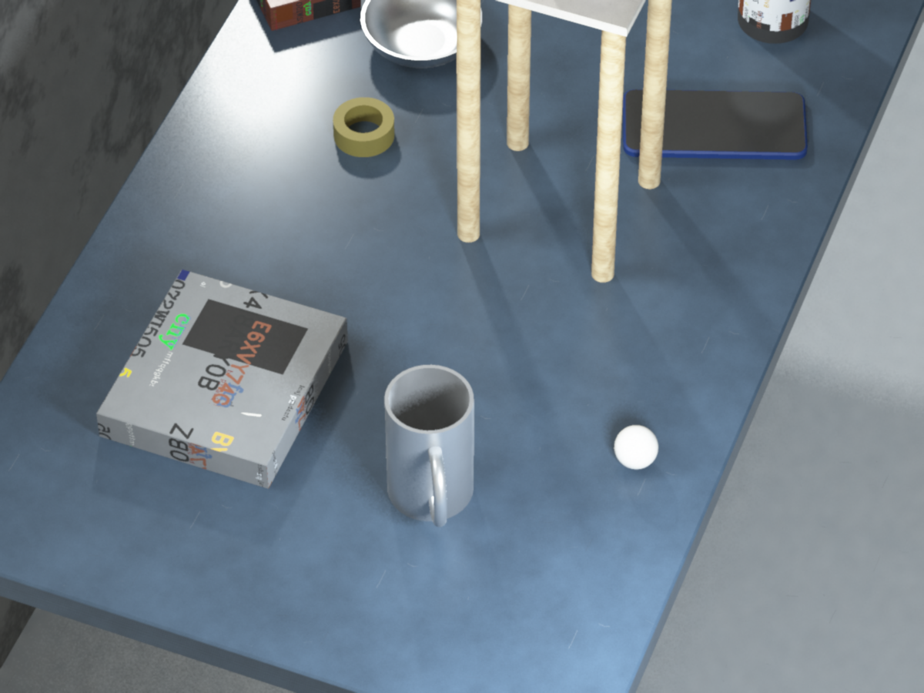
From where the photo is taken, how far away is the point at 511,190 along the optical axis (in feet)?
8.922

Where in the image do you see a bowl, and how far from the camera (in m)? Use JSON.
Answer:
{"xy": [412, 31], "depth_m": 2.834}

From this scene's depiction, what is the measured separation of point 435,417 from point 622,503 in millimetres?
155

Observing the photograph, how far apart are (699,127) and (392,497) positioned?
1.504 ft

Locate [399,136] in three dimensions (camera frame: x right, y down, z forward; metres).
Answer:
(-0.052, -0.174, 2.759)

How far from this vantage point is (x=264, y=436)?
99.05 inches

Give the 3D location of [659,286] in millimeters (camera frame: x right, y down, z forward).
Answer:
(157, -48, 2652)

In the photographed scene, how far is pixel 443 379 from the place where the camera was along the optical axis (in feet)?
8.099

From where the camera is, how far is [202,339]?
2.579m

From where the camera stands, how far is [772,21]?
280.9 centimetres

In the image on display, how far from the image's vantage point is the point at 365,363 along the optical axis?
260.1 centimetres

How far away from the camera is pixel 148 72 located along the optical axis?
329.1cm

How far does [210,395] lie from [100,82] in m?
0.711

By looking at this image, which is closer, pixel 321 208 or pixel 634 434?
pixel 634 434

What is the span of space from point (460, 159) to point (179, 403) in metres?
0.295

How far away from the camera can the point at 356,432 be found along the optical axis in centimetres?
255.6

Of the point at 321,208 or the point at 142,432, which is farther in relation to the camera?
the point at 321,208

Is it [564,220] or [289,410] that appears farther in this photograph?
[564,220]
